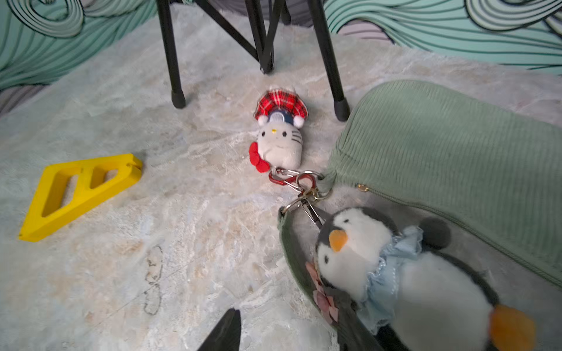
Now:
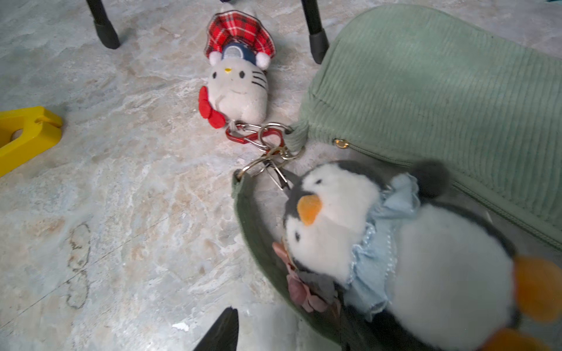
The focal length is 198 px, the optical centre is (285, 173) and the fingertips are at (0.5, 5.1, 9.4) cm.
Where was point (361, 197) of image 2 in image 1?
[377, 237]
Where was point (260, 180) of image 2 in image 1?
[297, 215]
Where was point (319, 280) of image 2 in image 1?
[340, 295]
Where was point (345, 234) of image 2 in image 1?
[363, 263]
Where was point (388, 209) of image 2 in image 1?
[397, 250]
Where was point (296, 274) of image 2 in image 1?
[322, 288]
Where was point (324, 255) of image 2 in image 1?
[346, 276]
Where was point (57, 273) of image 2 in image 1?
[137, 285]
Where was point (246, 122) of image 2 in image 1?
[285, 168]
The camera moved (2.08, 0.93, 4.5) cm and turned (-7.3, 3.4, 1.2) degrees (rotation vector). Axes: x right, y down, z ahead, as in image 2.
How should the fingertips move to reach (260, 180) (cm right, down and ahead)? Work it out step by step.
Same point in image 1: (297, 215)
Lens distortion: small
Without the rotation = (297, 215) rotated by (7.3, -3.4, -1.2) degrees = (286, 189)
Shift in x = 286 - 260 = 26 px
Pixels from centre = 286 - 285 = 1 px
Depth = (focal length * move right - pixels from centre * move ahead) / shift = (198 * 2.08 - 1 * 4.5) / 26 = (411.84 - 4.5) / 26 = 407.34 / 26 = 15.7 cm
Right of the camera = (x - centre x) * depth / focal length = (260 - 285) * 15.7 / 198 = -2.0 cm
Down from the camera = (y - centre y) * depth / focal length = (180 - 173) * 15.7 / 198 = 0.6 cm
From the fingertips = (right, down, depth) - fingertips = (-2.0, 0.6, 15.7) - (0.5, 5.1, 9.4) = (-2.5, -4.5, 6.3) cm
Would closing now pinch that exact spot? no
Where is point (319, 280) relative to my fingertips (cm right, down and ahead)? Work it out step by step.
Same point in image 1: (340, 295)
Lens distortion: small, but non-square pixels can throw off triangulation
Depth: about 10.0 cm
Right of the camera: about 1.7 cm
Down from the camera: about 5.1 cm
From the fingertips = (right, down, depth) - fingertips = (1.7, 5.1, 10.0) - (0.5, 5.1, 9.4) = (1.2, 0.0, 0.6) cm
Would closing now pinch that exact spot? maybe
